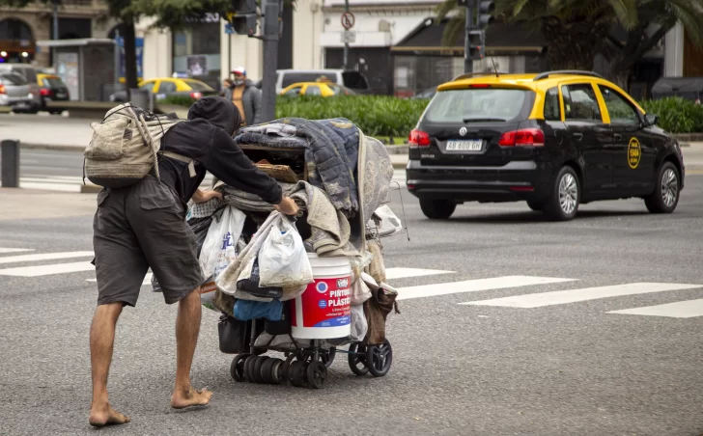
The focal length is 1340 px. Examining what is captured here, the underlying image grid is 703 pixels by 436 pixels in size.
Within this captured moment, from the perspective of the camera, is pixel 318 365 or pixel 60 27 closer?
pixel 318 365

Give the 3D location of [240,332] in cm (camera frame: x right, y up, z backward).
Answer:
(-54, -56, -652)

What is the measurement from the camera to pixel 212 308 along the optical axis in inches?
257

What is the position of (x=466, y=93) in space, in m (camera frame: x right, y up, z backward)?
(1.33, 1.44, -15.38)

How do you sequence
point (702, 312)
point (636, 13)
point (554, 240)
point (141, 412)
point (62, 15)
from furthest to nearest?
point (62, 15), point (636, 13), point (554, 240), point (702, 312), point (141, 412)

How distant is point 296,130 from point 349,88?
39633 millimetres

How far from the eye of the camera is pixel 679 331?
8.12 meters

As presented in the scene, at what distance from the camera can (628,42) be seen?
40.4 metres

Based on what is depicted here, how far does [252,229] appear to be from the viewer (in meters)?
6.59

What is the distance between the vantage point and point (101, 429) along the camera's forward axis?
5.57m

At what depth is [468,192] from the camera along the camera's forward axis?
15078 mm

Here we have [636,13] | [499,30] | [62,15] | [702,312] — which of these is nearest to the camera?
[702,312]

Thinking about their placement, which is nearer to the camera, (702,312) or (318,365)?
(318,365)

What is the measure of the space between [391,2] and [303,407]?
5014 centimetres

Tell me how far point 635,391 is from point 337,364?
1.62 meters

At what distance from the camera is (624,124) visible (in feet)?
52.9

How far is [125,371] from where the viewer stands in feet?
22.5

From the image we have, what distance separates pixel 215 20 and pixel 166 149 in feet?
176

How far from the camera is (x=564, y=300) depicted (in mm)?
9398

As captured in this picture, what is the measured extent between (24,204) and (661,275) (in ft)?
31.1

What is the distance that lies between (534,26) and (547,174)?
18954 millimetres

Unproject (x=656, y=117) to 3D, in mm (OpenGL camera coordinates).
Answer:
(3741, 1239, -16406)
